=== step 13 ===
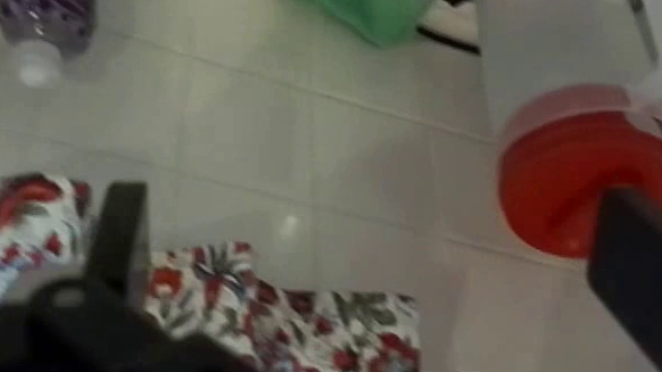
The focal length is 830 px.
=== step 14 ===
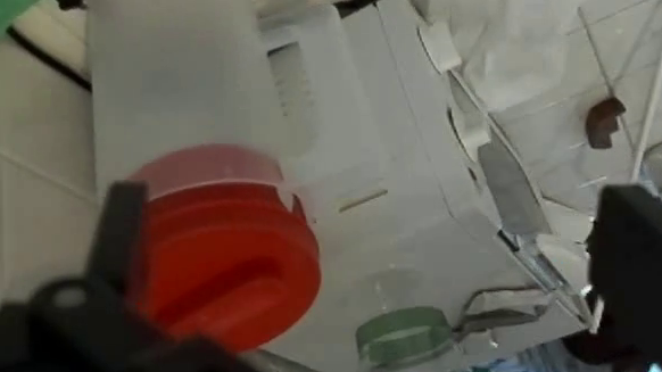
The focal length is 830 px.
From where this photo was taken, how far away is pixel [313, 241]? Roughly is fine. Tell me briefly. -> Pixel [313, 241] lies at roughly 0.45 m from the camera.
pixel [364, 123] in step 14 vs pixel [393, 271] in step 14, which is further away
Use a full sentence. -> For pixel [364, 123] in step 14 versus pixel [393, 271] in step 14, the deeper object is pixel [393, 271] in step 14.
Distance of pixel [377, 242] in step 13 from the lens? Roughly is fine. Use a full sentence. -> From where the picture was taken, pixel [377, 242] in step 13 is about 0.65 m away.
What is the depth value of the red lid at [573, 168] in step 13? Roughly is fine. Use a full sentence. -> From where the picture was taken, the red lid at [573, 168] in step 13 is about 0.59 m away.
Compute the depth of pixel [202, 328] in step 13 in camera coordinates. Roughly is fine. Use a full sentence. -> From where the picture was taken, pixel [202, 328] in step 13 is about 0.46 m away.
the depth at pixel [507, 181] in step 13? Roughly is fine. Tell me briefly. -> Pixel [507, 181] in step 13 is at a depth of 0.62 m.
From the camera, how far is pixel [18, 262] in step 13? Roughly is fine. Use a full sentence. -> From where the picture was taken, pixel [18, 262] in step 13 is about 0.37 m away.
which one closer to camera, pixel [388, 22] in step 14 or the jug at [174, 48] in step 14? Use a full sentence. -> Checking pixel [388, 22] in step 14 against the jug at [174, 48] in step 14, the one with less depth is the jug at [174, 48] in step 14.
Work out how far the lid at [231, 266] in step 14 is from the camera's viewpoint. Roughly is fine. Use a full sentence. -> The lid at [231, 266] in step 14 appears at a camera distance of 0.44 m.
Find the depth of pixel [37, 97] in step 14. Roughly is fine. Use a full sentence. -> The distance between the lens and pixel [37, 97] in step 14 is 0.57 m.
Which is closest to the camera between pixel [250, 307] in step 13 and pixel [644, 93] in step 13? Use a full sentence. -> In the depth comparison of pixel [250, 307] in step 13 and pixel [644, 93] in step 13, the closer one is pixel [250, 307] in step 13.
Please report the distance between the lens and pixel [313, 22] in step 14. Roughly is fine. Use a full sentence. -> The distance from the camera to pixel [313, 22] in step 14 is 0.50 m.
